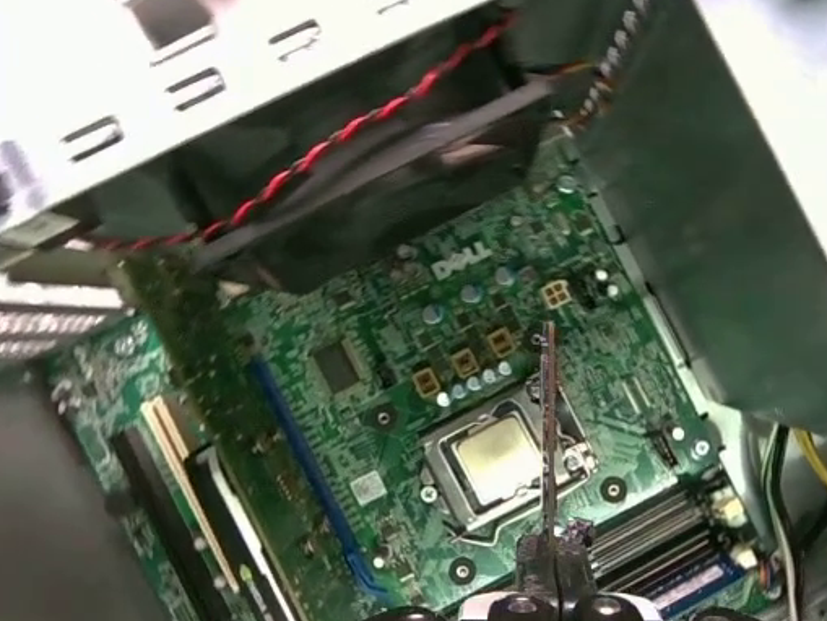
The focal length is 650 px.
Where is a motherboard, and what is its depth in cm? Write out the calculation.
Position in the image: (316, 459)
Edges: (125, 526), (676, 368)
Size in the image = sqrt((676 - 125)^2 + (526 - 368)^2) = 573 px
Physical size ≈ 24.8 cm
Distance = focal length * physical size / size in the image = 650 * 24.8 / 573 = 28.1 cm
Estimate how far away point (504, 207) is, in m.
0.287
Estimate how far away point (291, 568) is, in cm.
21.3
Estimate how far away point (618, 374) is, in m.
0.287
